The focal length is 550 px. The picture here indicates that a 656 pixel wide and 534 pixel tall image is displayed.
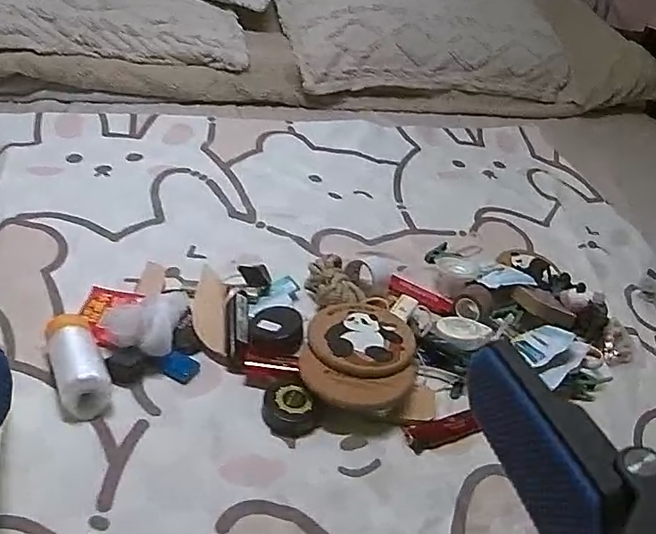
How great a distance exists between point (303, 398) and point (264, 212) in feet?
0.995

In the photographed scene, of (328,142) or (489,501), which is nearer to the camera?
(489,501)

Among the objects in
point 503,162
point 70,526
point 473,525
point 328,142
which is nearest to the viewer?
point 70,526

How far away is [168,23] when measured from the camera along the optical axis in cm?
89.5

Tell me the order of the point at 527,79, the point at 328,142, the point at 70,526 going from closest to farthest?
the point at 70,526 < the point at 328,142 < the point at 527,79

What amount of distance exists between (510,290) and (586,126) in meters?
0.778

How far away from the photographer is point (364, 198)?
762mm

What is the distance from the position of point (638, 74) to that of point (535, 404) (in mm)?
1467

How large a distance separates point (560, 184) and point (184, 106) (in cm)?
66.5

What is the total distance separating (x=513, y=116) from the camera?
1.122 metres

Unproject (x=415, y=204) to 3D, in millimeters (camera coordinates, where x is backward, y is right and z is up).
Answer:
(-773, 125, 87)

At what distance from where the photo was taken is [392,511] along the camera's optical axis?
38.8cm

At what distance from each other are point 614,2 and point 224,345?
5.070 ft

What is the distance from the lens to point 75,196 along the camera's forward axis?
62.8 cm

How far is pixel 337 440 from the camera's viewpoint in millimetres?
434

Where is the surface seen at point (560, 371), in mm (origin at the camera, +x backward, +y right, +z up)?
(-492, 226, -104)

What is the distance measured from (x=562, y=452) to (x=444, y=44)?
3.643ft

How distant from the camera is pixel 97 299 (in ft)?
1.642

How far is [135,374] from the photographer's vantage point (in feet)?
1.448

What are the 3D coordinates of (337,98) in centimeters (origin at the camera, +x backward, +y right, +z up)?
(-100.9, 2.3, 31.6)

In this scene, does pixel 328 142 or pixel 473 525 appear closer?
pixel 473 525

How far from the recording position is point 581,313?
576 mm
